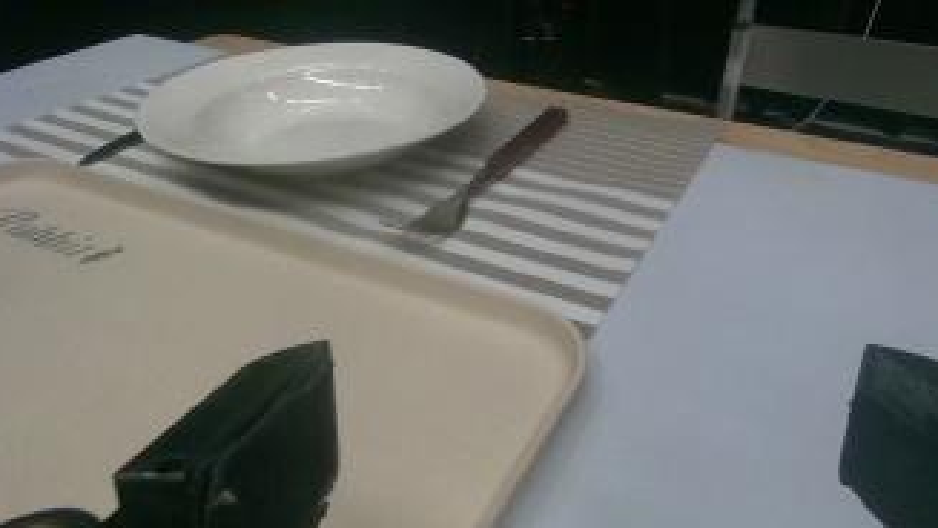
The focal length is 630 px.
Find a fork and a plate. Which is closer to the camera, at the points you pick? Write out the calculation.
Fork: pixel (440, 222), depth ≈ 33.8 cm
Plate: pixel (305, 107), depth ≈ 44.6 cm
Compare the depths: 33.8 < 44.6
Closer to the camera: fork
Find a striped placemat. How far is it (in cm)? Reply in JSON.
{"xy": [552, 242], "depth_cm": 32.7}
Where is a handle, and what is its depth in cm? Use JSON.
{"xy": [546, 124], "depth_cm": 42.3}
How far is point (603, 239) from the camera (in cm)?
32.9
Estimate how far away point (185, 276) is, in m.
0.297
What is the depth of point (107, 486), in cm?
20.6
